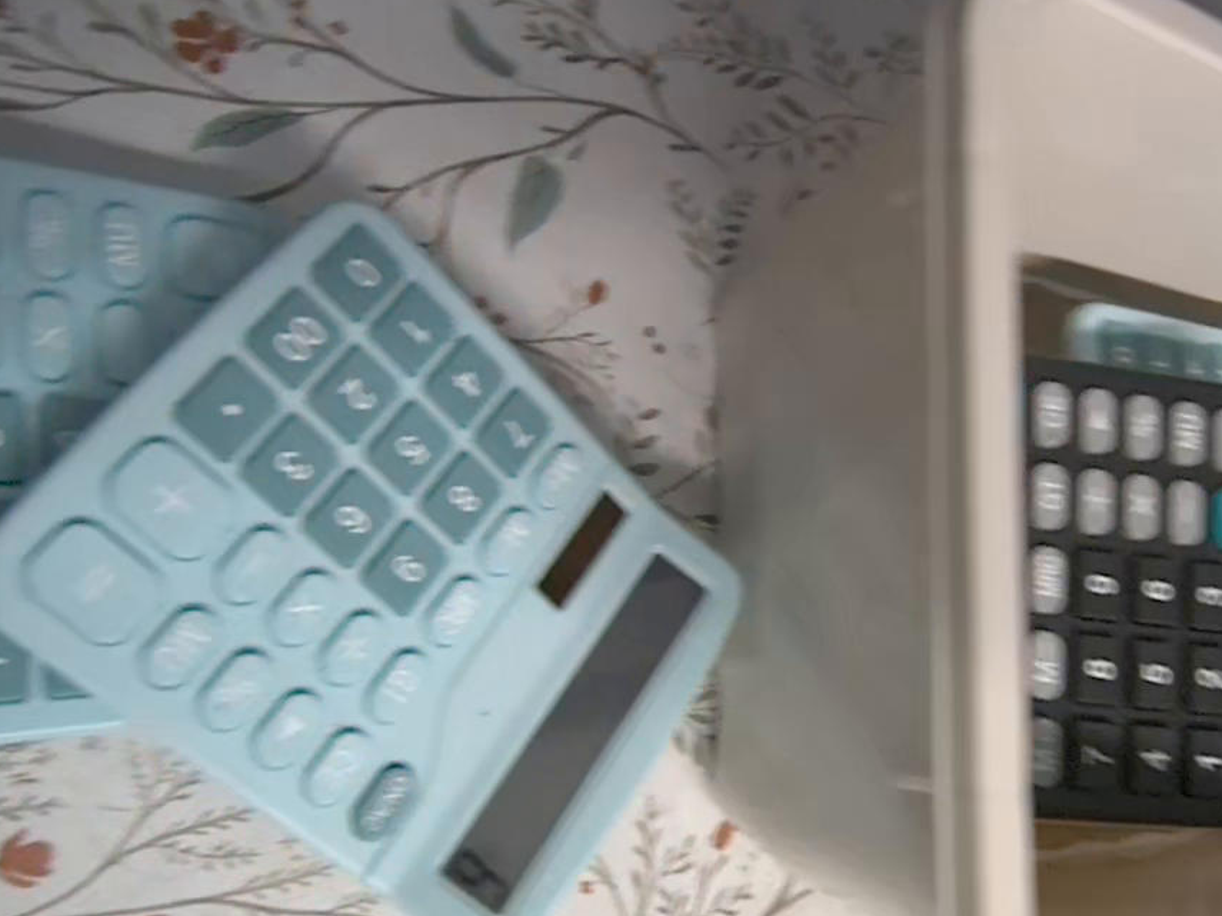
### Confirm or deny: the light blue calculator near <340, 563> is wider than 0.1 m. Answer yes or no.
Yes

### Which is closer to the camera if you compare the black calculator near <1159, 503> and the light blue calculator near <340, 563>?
The light blue calculator

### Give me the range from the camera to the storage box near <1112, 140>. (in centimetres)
25.3 cm

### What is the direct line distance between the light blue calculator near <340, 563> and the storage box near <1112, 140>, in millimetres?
219 mm

